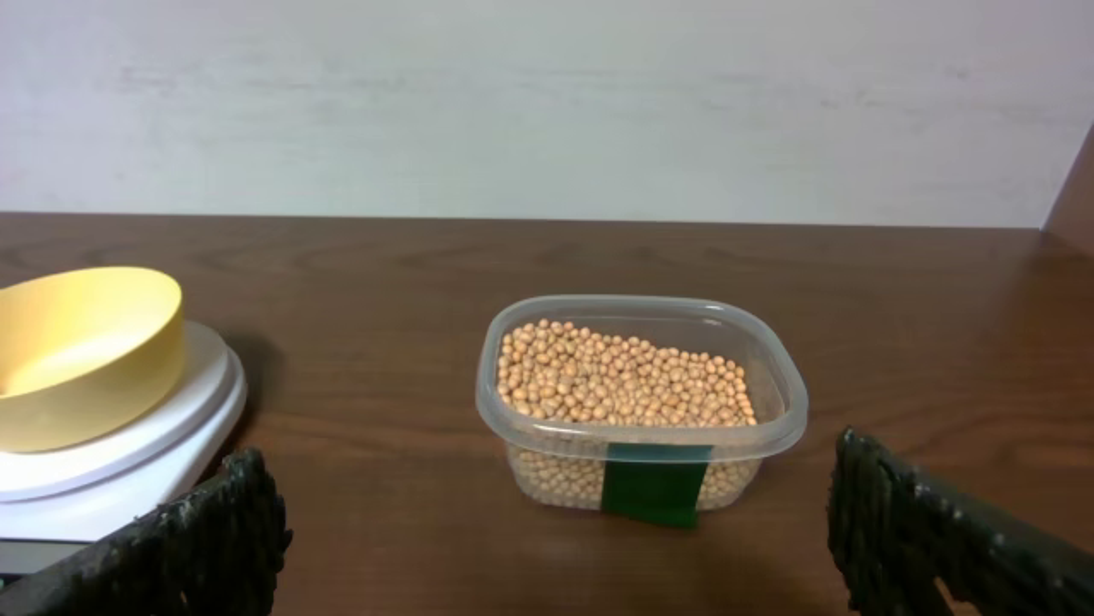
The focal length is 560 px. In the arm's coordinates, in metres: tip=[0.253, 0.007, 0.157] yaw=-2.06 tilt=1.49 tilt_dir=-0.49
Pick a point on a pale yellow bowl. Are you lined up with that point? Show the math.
Pale yellow bowl: at (77, 349)
Spot straight below the gripper: below the image
Gap right in the image ≈ -0.276 m
Gap up in the image ≈ 0.204 m
Image right, in the arm's axes = (cos(yaw), sin(yaw)) = (cos(-2.06), sin(-2.06)) = (-0.470, -0.883)
Image up, in the arm's axes = (-sin(yaw), cos(yaw)) = (0.883, -0.470)
Move = gap right · image right + gap up · image up = -0.276 · (-0.470, -0.883) + 0.204 · (0.883, -0.470) = (0.310, 0.148) m
Target = tip + move = (0.253, 0.007) + (0.310, 0.148) = (0.563, 0.155) m
Distance to move = √(0.310² + 0.148²) = 0.344 m
Lined up (within 0.02 m)? 0.344 ≥ 0.02, so no
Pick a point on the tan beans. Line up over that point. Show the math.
Tan beans: at (624, 377)
Spot straight below the gripper: below the image
Gap right in the image ≈ 0.046 m
Gap up in the image ≈ 0.184 m
Image right, in the arm's axes = (cos(yaw), sin(yaw)) = (cos(-2.06), sin(-2.06)) = (-0.470, -0.883)
Image up, in the arm's axes = (-sin(yaw), cos(yaw)) = (0.883, -0.470)
Move = gap right · image right + gap up · image up = 0.046 · (-0.470, -0.883) + 0.184 · (0.883, -0.470) = (0.141, -0.127) m
Target = tip + move = (0.253, 0.007) + (0.141, -0.127) = (0.394, -0.120) m
Distance to move = √(0.141² + (-0.127)²) = 0.190 m
Lined up to begin with (within 0.02 m)? 0.190 ≥ 0.02, so no
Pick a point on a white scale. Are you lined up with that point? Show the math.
White scale: at (154, 435)
Spot straight below the gripper: below the image
Gap right in the image ≈ -0.199 m
Gap up in the image ≈ 0.148 m
Image right, in the arm's axes = (cos(yaw), sin(yaw)) = (cos(-2.06), sin(-2.06)) = (-0.470, -0.883)
Image up, in the arm's axes = (-sin(yaw), cos(yaw)) = (0.883, -0.470)
Move = gap right · image right + gap up · image up = -0.199 · (-0.470, -0.883) + 0.148 · (0.883, -0.470) = (0.224, 0.106) m
Target = tip + move = (0.253, 0.007) + (0.224, 0.106) = (0.477, 0.113) m
Distance to move = √(0.224² + 0.106²) = 0.248 m
Lined up (within 0.02 m)? 0.248 ≥ 0.02, so no
